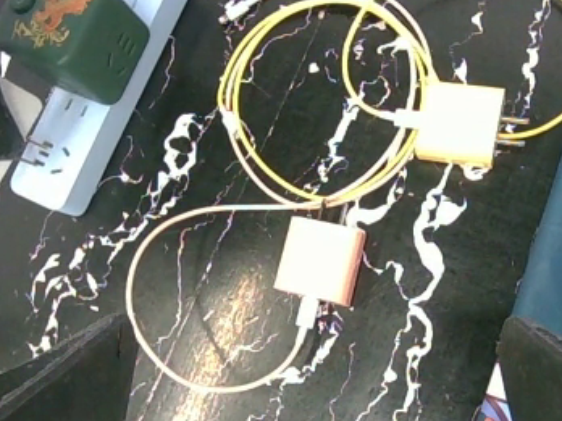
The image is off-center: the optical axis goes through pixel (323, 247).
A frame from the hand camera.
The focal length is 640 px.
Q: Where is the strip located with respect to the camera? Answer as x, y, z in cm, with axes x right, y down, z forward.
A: (-15.8, -4.9, 39.0)
